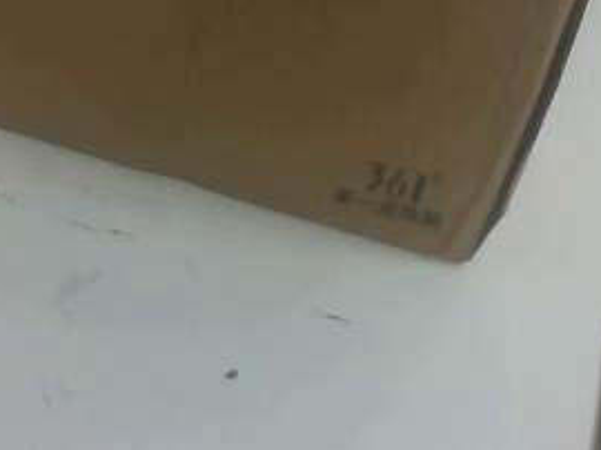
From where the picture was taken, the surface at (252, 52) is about 0.445 meters away.
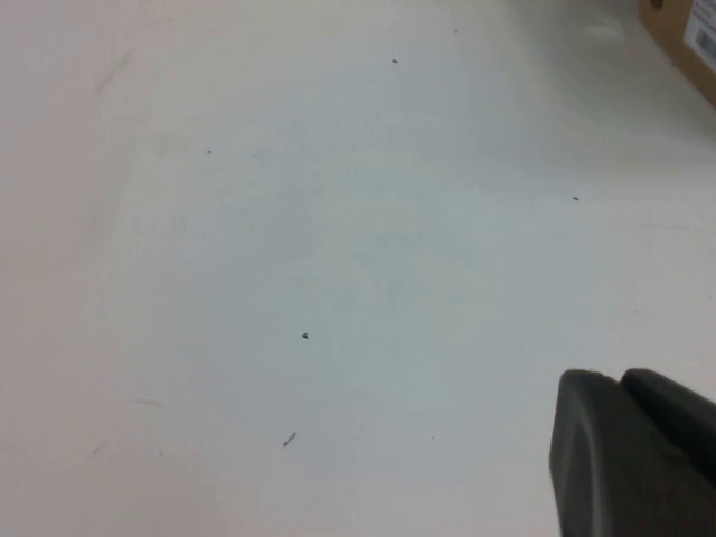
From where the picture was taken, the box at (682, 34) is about 0.476 meters away.
